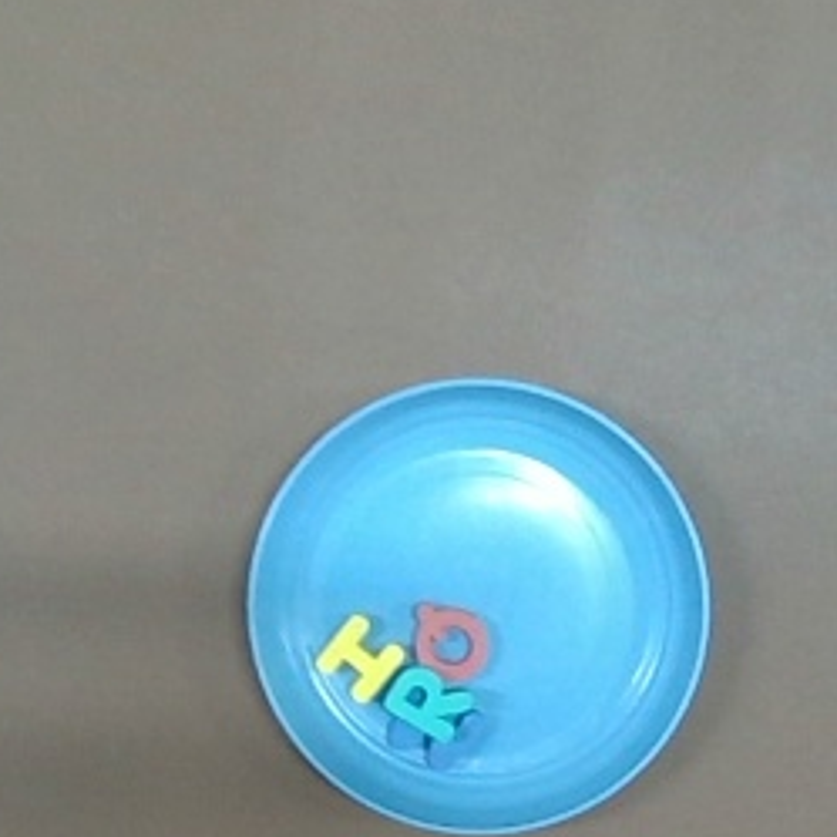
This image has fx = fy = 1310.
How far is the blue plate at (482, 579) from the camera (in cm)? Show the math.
Real size ≈ 19.7 cm
Opposite edges: (250, 606), (707, 606)
Size in the image = 707 − 250 = 457 px
Depth = focal length × real size ÷ size in the image = 1310 × 19.7 ÷ 457 = 56.5 cm
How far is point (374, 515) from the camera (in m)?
0.575
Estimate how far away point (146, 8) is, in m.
0.565
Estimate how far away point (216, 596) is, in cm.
58.9
